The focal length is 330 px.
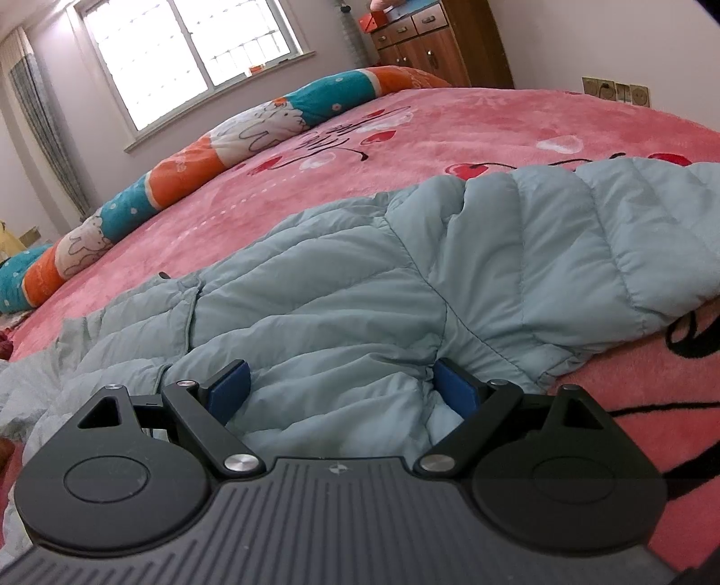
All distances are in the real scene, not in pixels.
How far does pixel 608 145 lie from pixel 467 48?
1423 mm

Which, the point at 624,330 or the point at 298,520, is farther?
the point at 624,330

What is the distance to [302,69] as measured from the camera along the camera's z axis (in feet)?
6.103

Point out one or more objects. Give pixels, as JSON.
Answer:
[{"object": "jacket", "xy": [405, 270]}, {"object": "pink bed", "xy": [450, 131]}]

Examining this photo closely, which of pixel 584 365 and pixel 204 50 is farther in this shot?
pixel 204 50

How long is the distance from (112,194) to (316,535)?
8.661 feet

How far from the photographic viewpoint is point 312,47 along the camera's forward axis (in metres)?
1.752

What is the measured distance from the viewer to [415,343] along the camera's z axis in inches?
5.59

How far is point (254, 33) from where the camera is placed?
1.711 meters

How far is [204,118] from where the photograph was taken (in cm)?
187.8

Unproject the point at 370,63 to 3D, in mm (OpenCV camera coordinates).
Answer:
(110, -1608, 1828)

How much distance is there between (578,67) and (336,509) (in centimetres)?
163.6

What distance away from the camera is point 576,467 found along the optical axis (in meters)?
0.049

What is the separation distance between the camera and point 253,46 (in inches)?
69.53

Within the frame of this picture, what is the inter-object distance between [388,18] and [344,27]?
1.586ft

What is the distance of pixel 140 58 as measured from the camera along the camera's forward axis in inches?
61.01

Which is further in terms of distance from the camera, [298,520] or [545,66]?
[545,66]

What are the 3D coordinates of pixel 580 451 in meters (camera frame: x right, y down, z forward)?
(0.047, 0.031, 0.052)
